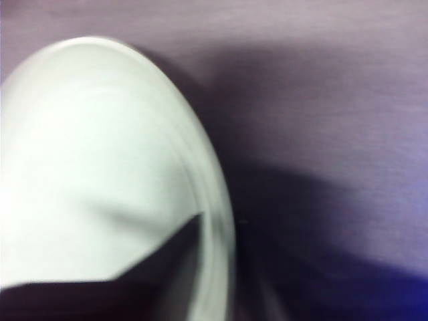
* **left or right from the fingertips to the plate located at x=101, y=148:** left
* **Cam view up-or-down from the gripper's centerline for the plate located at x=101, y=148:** up
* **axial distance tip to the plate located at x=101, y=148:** 4.8 centimeters
